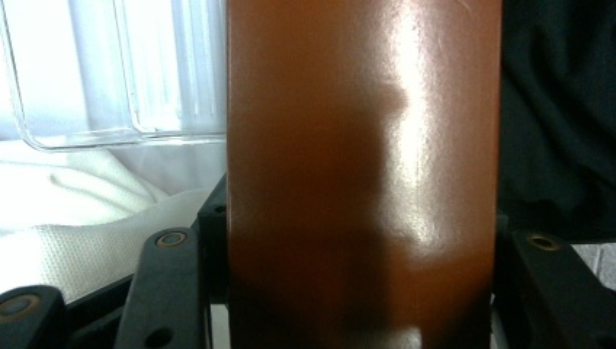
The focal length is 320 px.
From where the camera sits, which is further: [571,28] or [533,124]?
[533,124]

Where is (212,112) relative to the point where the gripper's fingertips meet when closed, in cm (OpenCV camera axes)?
(-6.9, -4.6, 8.4)

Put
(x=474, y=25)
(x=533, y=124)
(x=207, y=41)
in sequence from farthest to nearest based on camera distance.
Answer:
(x=533, y=124), (x=207, y=41), (x=474, y=25)

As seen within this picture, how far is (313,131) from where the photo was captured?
0.211ft

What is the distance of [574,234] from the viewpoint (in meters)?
0.303

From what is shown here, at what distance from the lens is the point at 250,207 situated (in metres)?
0.068

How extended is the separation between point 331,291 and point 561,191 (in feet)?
1.014

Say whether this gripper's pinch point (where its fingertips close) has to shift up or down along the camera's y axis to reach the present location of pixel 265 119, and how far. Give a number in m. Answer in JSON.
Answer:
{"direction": "up", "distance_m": 0.019}

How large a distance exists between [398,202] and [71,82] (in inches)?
8.66

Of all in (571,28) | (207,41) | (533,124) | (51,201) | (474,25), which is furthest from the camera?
(533,124)

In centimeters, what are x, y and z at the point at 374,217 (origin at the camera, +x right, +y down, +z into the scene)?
(1.4, 0.9, 6.5)

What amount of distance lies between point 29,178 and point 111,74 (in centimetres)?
8.8

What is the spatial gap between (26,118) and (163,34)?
10.3cm

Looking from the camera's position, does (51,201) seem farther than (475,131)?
Yes

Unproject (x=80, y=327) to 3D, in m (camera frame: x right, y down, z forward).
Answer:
(-0.048, 0.032, 0.066)

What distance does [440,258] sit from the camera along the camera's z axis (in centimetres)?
6.6

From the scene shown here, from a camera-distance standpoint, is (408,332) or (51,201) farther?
(51,201)

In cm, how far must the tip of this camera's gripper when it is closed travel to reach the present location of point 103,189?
10.8

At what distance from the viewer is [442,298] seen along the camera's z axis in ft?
0.221

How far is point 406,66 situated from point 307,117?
0.86 inches

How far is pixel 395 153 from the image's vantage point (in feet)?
0.209

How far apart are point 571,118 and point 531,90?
0.038 meters

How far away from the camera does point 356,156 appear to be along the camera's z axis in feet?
0.211

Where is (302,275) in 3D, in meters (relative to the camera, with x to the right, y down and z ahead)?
(-0.001, 0.022, 0.068)

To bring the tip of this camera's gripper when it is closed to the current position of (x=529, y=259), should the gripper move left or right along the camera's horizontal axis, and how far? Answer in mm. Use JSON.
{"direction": "right", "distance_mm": 37}

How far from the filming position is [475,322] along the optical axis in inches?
2.72

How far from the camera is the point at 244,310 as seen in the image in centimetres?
7.1
